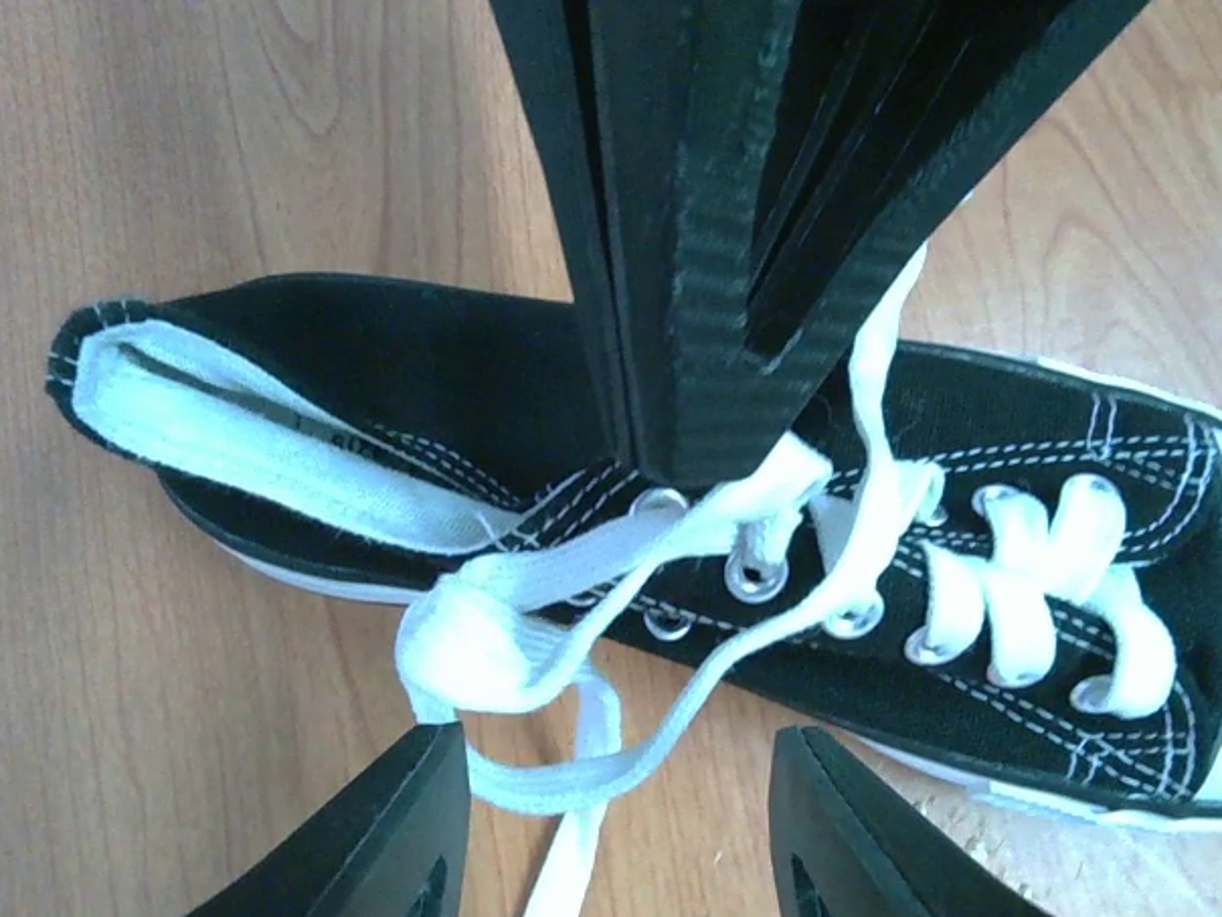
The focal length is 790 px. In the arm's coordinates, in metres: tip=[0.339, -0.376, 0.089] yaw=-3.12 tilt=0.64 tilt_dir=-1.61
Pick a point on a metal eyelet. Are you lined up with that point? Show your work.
Metal eyelet: pixel (751, 586)
Spot straight below the gripper: (607, 729)
Error right in the image ~ 0.022 m
Error up in the image ~ 0.025 m
Image right, in the arm's axes = (cos(yaw), sin(yaw)) = (cos(-3.12), sin(-3.12)) = (-1.000, -0.022)
Image up, in the arm's axes = (-sin(yaw), cos(yaw)) = (0.022, -1.000)
Move = error right * image right + error up * image up = 0.022 * (-1.000, -0.022) + 0.025 * (0.022, -1.000) = (-0.021, -0.025) m
New position = tip + move = (0.339, -0.376) + (-0.021, -0.025) = (0.318, -0.401) m
Distance to move = sqrt((-0.021)**2 + (-0.025)**2) = 0.033 m
Lined up (within 0.02 m)? 0.033 >= 0.02, so no
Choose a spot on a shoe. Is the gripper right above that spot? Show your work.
Shoe: pixel (1012, 602)
Spot straight below the gripper: (607, 729)
Error right in the image ~ 0.064 m
Error up in the image ~ 0.022 m
Image right, in the arm's axes = (cos(yaw), sin(yaw)) = (cos(-3.12), sin(-3.12)) = (-1.000, -0.022)
Image up, in the arm's axes = (-sin(yaw), cos(yaw)) = (0.022, -1.000)
Move = error right * image right + error up * image up = 0.064 * (-1.000, -0.022) + 0.022 * (0.022, -1.000) = (-0.064, -0.023) m
New position = tip + move = (0.339, -0.376) + (-0.064, -0.023) = (0.275, -0.399) m
Distance to move = sqrt((-0.064)**2 + (-0.023)**2) = 0.068 m
Lined up (within 0.02 m)? 0.068 >= 0.02, so no
